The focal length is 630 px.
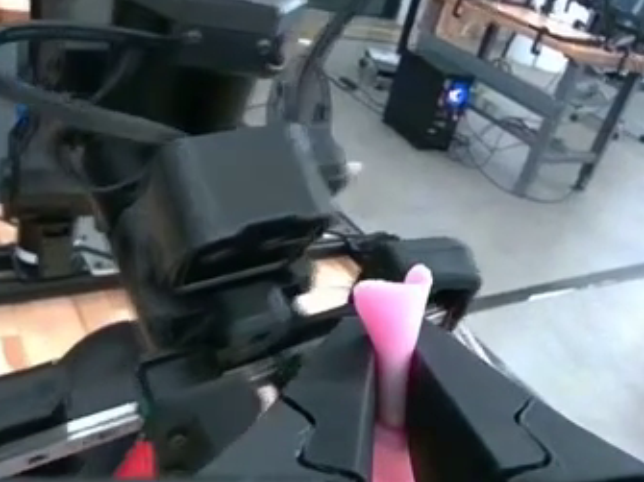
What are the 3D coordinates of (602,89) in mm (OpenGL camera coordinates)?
(1652, 893, -3628)

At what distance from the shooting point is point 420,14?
429.3 cm

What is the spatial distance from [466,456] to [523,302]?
2618 mm

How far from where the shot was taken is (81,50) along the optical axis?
0.24 metres

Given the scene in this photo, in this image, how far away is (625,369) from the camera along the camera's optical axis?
2.31 meters

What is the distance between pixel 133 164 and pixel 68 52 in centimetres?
5.3

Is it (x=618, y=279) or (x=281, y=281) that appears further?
(x=618, y=279)

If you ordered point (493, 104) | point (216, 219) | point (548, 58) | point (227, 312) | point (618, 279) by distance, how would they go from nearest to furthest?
point (216, 219) → point (227, 312) → point (618, 279) → point (548, 58) → point (493, 104)

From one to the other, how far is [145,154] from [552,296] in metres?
2.65

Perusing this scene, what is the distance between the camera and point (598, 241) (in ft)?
10.61

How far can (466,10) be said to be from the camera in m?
4.03

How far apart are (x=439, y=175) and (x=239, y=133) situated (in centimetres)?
336.6

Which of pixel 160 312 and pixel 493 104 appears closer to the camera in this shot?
pixel 160 312

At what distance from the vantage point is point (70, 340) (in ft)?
1.88

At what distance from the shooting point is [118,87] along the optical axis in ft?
0.71

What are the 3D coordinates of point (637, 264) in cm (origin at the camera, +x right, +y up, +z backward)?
(159.7, -11.6, -311.0)

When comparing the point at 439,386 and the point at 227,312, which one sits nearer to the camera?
the point at 439,386

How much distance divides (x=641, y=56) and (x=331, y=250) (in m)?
3.28

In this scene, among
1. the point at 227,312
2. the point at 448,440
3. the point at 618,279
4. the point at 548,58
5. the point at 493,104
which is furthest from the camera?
the point at 493,104

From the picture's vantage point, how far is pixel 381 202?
2998 millimetres

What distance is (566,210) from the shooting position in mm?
3490

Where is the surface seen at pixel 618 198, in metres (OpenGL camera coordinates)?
(1.847, 0.264, -3.841)

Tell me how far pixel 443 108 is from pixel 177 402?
3.59 metres
